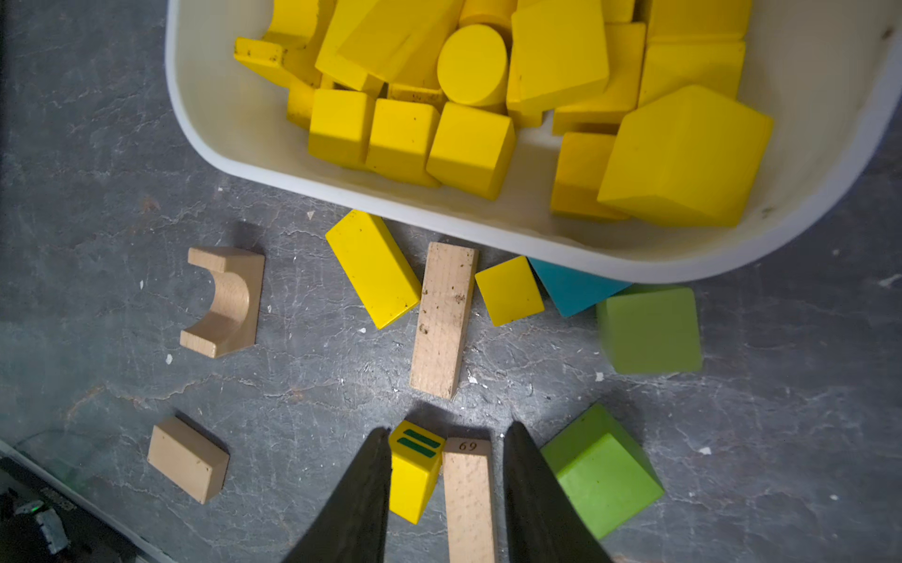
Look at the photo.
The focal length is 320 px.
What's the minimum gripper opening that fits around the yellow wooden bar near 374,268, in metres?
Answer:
0.033 m.
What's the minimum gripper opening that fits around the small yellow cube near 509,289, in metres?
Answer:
0.024 m.
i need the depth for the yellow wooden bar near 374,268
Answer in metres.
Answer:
0.174 m.
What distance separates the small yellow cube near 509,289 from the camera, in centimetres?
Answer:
14.2 cm.
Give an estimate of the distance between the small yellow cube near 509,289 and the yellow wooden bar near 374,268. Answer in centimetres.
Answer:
7.5 cm.
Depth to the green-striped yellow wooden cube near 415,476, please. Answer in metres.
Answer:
0.157 m.
